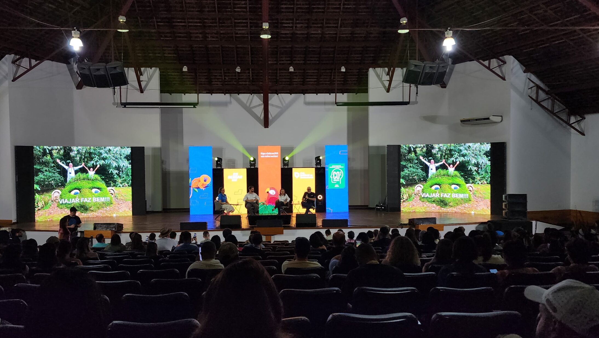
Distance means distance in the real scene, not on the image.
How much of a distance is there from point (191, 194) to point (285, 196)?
3958mm

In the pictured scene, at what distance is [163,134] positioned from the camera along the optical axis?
17.0 m

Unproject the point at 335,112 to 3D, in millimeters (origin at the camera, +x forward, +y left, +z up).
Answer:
(17823, -1537, 2412)

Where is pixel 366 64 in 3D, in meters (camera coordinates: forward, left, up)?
(16.22, -2.62, 4.07)

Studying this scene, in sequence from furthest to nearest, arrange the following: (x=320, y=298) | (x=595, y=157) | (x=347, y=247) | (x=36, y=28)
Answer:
(x=595, y=157), (x=36, y=28), (x=347, y=247), (x=320, y=298)

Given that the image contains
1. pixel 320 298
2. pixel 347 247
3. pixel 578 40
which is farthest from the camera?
pixel 578 40

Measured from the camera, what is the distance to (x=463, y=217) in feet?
48.1

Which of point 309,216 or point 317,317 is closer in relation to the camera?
point 317,317

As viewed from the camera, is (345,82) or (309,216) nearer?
(309,216)

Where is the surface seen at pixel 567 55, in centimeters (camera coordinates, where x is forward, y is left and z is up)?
(1309, -836, 353)

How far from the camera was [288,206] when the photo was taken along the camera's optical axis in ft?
46.4

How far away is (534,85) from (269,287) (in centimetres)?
1621

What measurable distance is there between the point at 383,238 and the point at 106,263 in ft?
14.7

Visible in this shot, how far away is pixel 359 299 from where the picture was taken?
2.96m

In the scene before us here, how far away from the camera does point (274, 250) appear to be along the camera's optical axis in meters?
7.45

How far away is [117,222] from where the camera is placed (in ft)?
45.7

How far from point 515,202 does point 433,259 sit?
999 cm

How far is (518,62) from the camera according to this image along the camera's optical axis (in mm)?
14665

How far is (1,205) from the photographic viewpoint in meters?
13.6

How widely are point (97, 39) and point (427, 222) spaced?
12.6 m

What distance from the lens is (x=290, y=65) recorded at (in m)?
15.7

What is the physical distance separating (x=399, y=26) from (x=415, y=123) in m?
4.29

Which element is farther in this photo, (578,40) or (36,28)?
(578,40)
